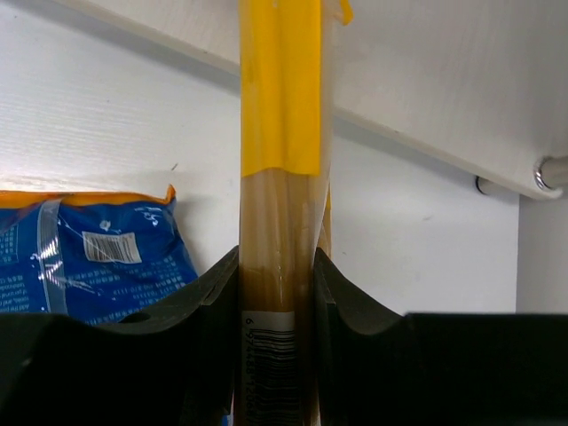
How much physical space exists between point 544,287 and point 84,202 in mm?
436

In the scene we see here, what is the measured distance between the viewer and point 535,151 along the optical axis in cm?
29.1

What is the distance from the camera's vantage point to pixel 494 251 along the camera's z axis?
1.180 ft

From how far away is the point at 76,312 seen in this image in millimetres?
213

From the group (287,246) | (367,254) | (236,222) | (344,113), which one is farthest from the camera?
(367,254)

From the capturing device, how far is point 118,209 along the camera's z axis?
228mm

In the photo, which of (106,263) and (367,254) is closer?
(106,263)

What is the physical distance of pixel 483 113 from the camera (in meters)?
0.278

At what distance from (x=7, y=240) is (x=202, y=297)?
194mm

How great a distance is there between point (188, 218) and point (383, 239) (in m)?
0.176

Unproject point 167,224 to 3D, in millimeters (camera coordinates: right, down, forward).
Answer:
(-86, 9, 240)

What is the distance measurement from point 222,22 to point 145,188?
5.30 inches

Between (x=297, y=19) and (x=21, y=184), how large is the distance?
9.42 inches

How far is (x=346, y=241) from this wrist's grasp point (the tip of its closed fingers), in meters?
0.175

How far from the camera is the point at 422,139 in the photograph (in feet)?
0.859

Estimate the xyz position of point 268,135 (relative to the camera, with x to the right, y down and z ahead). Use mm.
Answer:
(-8, -26, 122)

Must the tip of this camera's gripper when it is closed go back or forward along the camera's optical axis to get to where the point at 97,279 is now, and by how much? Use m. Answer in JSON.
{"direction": "forward", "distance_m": 0.073}

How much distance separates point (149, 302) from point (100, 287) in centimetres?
3.2

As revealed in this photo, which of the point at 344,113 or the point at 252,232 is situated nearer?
the point at 252,232

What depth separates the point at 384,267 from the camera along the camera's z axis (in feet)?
1.066

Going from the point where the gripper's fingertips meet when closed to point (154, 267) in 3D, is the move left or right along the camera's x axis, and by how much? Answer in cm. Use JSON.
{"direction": "left", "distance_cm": 8.8}

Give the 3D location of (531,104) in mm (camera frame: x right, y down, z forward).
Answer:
(202, -90, 291)

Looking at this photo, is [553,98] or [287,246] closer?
[287,246]

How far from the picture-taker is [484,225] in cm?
35.7

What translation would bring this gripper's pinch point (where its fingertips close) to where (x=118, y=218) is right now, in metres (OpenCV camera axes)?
(-0.108, -0.014, 0.077)

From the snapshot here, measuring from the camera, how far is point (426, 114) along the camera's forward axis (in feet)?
0.865

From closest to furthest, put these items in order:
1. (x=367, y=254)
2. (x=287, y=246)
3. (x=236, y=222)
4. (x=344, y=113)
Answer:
(x=287, y=246) < (x=344, y=113) < (x=236, y=222) < (x=367, y=254)
